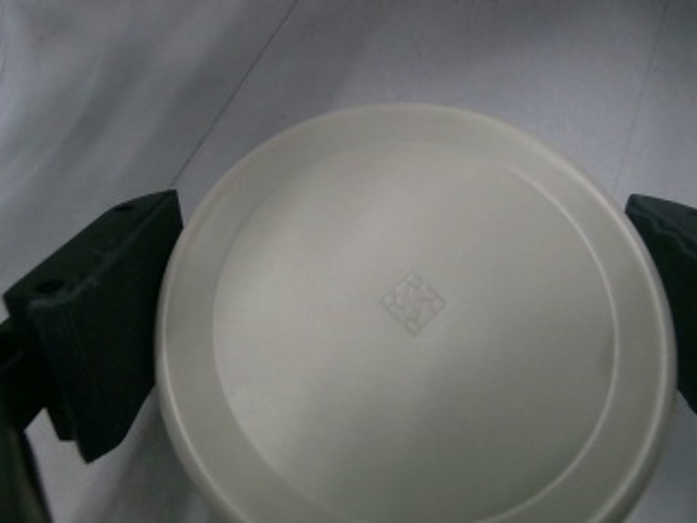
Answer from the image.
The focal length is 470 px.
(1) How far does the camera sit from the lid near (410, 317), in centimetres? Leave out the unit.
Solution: 7.8
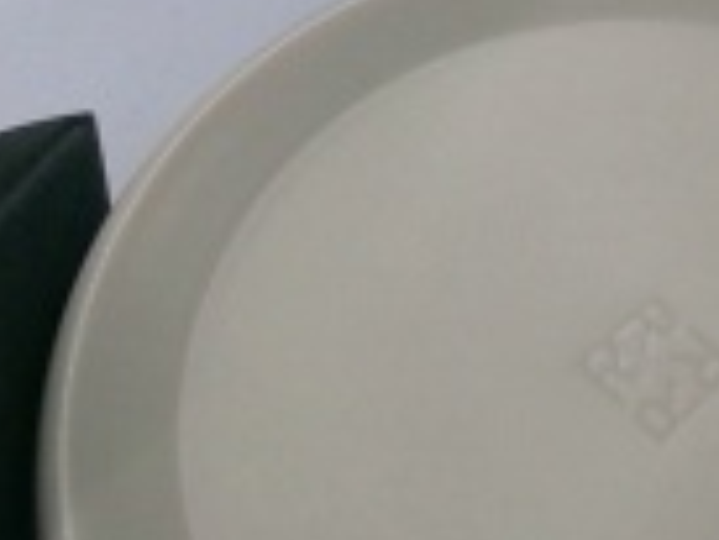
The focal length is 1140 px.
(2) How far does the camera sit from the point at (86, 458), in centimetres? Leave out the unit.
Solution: 7.4
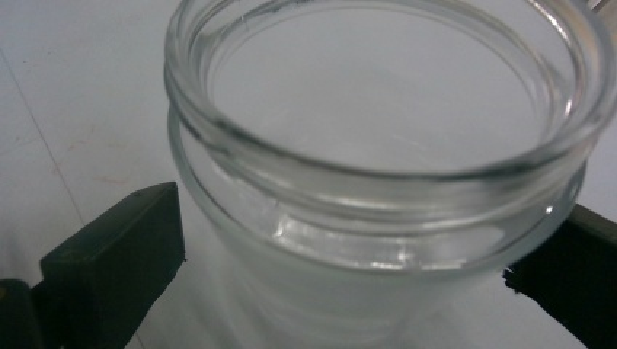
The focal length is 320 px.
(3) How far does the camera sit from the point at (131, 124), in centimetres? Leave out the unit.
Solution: 18.6
